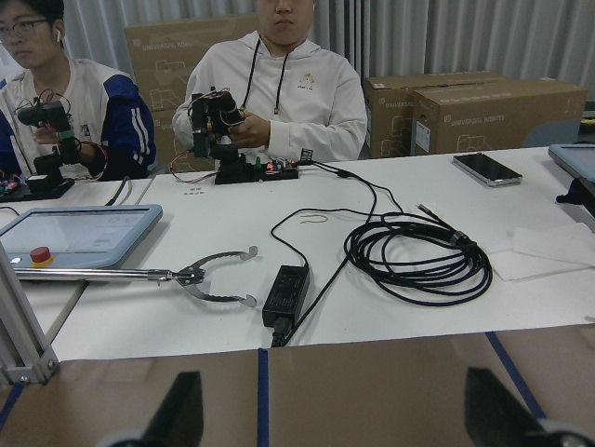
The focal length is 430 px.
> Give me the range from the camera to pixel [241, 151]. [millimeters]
around 1099 mm
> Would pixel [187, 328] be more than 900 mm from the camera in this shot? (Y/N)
N
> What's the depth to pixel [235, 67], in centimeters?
around 129.6 cm
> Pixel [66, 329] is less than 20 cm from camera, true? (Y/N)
N
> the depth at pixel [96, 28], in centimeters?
around 288.1 cm
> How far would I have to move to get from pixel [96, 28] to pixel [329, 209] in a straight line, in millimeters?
around 2766 mm
